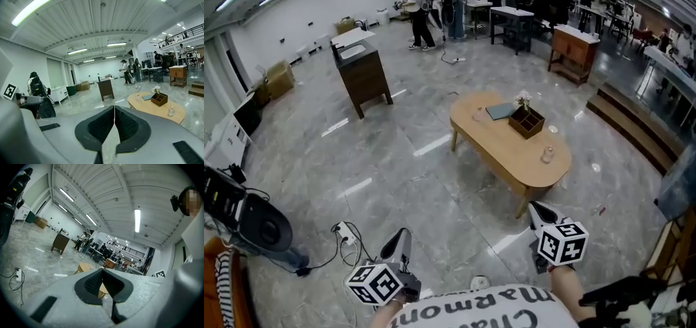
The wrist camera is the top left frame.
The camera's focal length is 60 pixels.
Q: Depth to pixel (136,56), please. No need to be exact. Use a full sentence.
A: The camera is separated from pixel (136,56) by 396 centimeters.
Q: Estimate depth: the table near (154,111). No need to be exact. Use a full sentence.
A: By my estimate, the table near (154,111) is 57 centimeters from the camera.
Q: Estimate how far from the lens pixel (154,78) is. No need to be exact. Use a full sentence.
A: The camera is separated from pixel (154,78) by 268 centimeters.
Q: Could you estimate how far pixel (137,87) is from the camera? No need to be exact. Use a full sentence.
A: Pixel (137,87) is at a depth of 266 centimeters.
